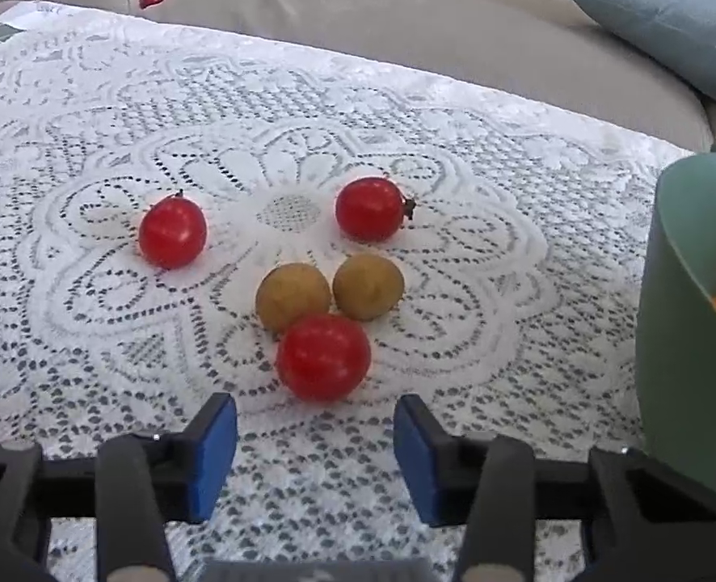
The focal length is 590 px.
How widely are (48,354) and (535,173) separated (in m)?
0.30

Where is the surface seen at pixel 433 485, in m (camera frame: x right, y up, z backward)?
(0.013, -0.033, -0.099)

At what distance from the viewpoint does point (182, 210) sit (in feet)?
0.83

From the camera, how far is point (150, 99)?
409 millimetres

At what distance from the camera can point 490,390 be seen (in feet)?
0.73

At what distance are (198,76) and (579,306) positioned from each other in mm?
347

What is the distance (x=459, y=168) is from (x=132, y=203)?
19.4 centimetres

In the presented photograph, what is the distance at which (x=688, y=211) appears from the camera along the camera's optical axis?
216 millimetres

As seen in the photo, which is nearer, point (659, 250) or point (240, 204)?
point (659, 250)

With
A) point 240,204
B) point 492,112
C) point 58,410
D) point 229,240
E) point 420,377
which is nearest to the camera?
point 58,410

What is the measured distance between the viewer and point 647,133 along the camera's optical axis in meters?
0.51

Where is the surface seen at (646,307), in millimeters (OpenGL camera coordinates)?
(96, -6, -186)

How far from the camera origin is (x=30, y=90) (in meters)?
0.42

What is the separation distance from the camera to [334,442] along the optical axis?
19.5cm

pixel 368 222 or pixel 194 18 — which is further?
pixel 194 18

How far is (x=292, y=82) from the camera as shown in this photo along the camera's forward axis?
1.514 feet

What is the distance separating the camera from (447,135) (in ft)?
1.33

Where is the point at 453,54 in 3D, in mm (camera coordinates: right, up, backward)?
(98, 234, -569)

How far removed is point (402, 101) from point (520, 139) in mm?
95

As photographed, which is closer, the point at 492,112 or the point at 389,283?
the point at 389,283

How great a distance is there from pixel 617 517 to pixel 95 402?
6.91 inches

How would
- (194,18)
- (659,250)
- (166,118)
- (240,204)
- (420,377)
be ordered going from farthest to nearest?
(194,18)
(166,118)
(240,204)
(420,377)
(659,250)

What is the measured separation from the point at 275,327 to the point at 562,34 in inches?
24.23
